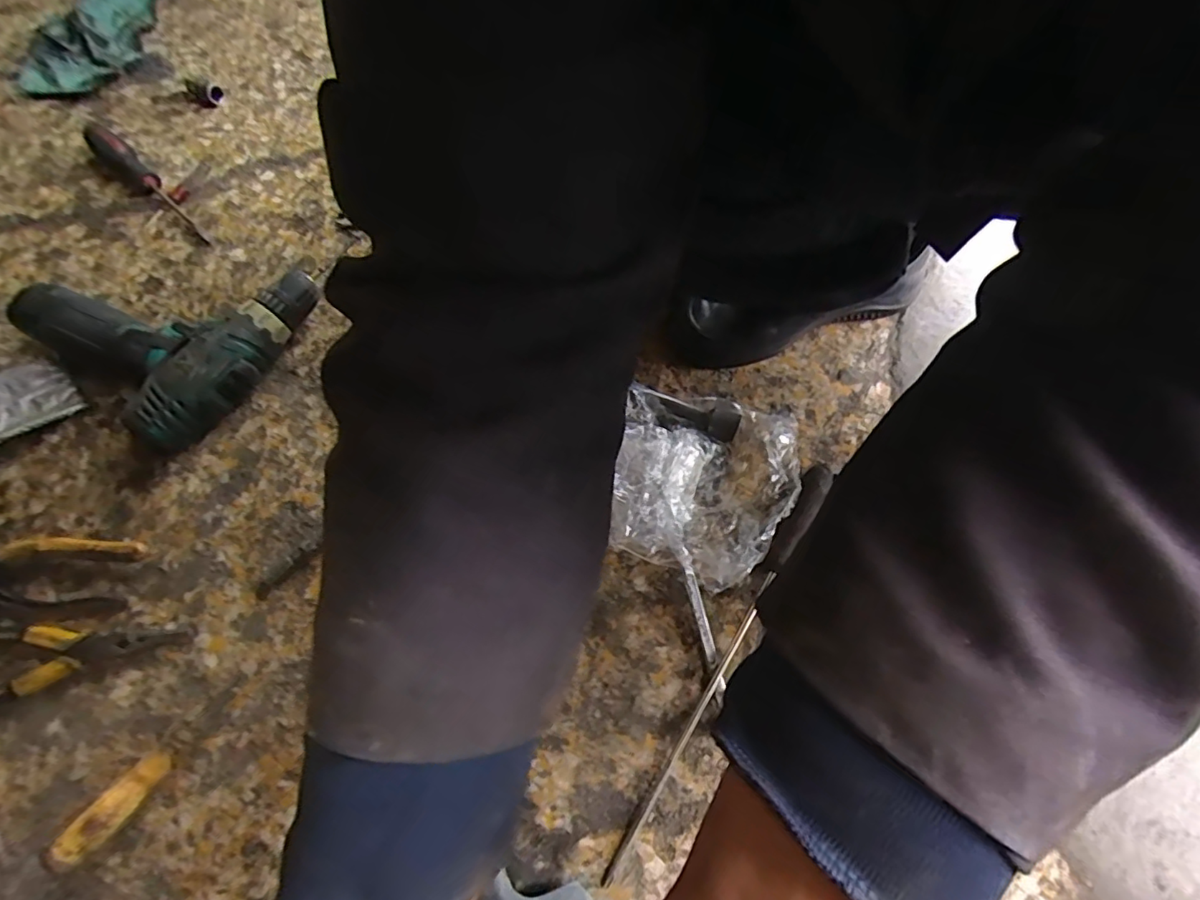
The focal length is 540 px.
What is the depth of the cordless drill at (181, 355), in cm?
49.0
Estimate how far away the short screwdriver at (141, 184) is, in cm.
56.3
